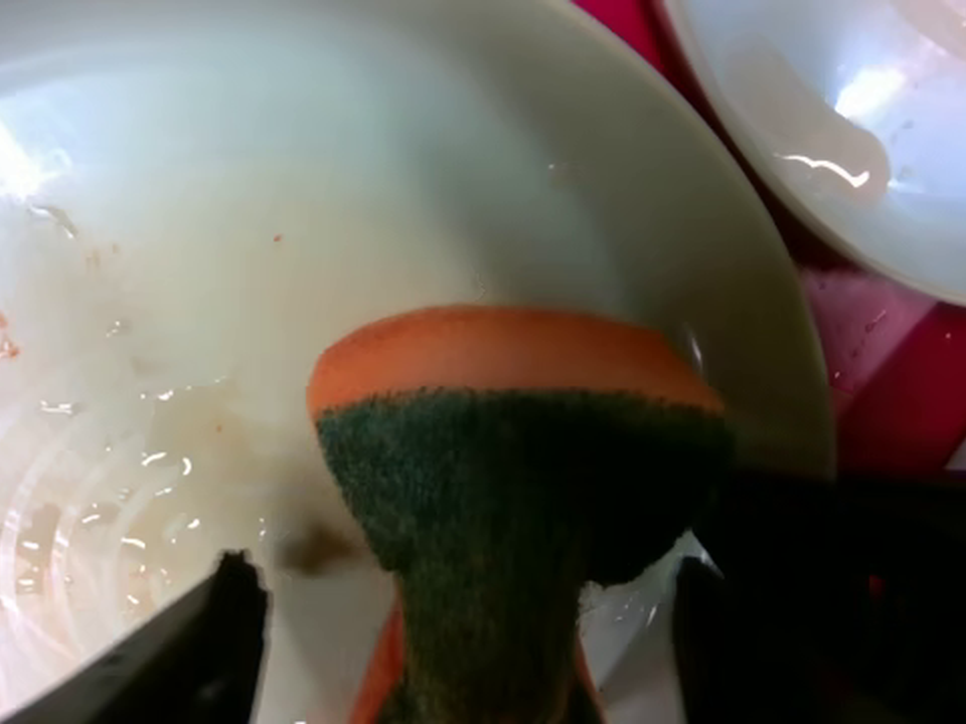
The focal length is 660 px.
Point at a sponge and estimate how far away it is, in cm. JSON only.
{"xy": [522, 431], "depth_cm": 7.3}
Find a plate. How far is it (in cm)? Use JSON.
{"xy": [155, 184], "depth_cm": 8.7}
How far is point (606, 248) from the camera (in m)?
0.101
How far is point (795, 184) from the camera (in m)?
0.102
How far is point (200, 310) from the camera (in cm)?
9.4
